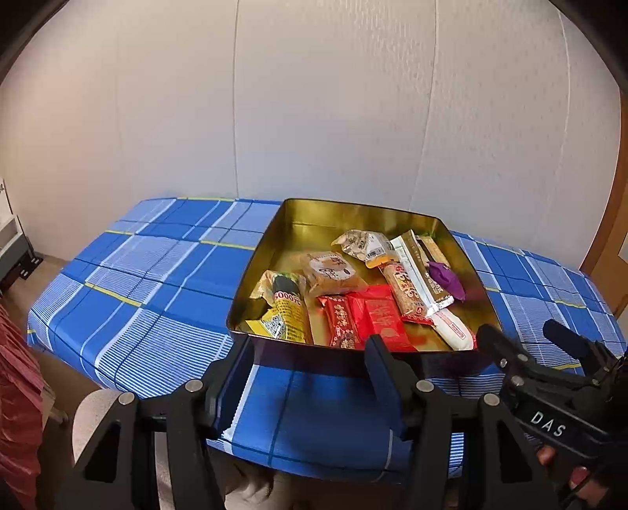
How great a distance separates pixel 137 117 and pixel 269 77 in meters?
0.365

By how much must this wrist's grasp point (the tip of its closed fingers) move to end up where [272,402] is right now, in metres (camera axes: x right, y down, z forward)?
(-0.031, 0.076, 0.055)

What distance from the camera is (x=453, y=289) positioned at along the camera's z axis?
27.3 centimetres

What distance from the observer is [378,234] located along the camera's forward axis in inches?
13.40

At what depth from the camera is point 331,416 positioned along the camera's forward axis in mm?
178

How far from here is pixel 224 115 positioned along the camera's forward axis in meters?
0.411

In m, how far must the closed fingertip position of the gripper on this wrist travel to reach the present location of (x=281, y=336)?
0.073

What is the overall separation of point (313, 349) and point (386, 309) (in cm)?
11.6

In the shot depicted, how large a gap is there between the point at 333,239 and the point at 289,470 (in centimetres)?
32.8

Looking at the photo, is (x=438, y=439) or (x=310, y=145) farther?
(x=310, y=145)

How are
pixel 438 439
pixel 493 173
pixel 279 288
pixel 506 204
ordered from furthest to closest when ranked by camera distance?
pixel 506 204, pixel 493 173, pixel 279 288, pixel 438 439

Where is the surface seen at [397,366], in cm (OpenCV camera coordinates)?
(3.4, 3.6, 8.5)

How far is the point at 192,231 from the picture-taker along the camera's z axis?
39.9 cm

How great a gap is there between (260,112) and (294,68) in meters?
0.117

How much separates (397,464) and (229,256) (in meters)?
0.331

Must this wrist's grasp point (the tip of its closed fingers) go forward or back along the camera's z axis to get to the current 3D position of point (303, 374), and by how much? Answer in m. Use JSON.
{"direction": "forward", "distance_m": 0.079}

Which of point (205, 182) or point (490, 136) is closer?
point (490, 136)

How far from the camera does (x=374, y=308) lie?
10.17 inches

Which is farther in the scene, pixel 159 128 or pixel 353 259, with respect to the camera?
pixel 159 128

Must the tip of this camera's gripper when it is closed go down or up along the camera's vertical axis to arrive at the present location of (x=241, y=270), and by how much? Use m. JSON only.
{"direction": "up", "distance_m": 0.039}

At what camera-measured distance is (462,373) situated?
0.640ft

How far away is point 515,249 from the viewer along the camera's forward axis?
0.439 metres

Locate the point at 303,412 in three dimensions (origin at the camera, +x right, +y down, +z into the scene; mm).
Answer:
(-4, 117, 180)

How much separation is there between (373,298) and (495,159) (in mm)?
444

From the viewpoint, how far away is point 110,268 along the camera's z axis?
1.001ft

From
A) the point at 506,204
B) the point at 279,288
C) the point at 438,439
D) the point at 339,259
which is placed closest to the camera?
the point at 438,439

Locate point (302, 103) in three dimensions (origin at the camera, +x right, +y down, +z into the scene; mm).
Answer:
(-13, -329, 386)
